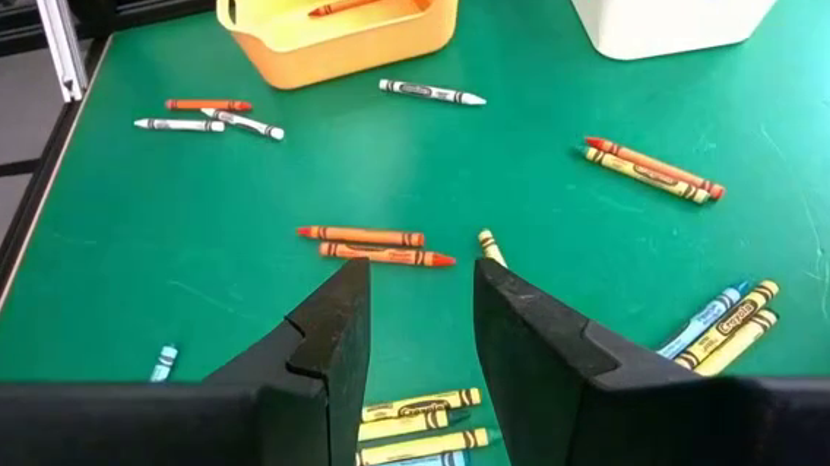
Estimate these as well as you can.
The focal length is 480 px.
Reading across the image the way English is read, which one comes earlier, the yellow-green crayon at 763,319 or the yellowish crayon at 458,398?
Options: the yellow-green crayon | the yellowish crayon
the yellowish crayon
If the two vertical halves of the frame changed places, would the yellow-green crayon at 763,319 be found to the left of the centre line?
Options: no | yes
yes
